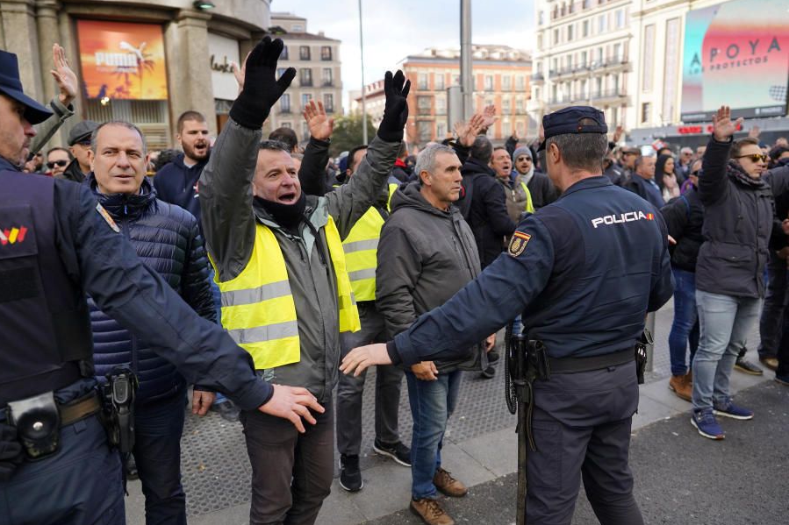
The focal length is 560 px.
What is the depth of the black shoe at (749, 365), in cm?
542.2
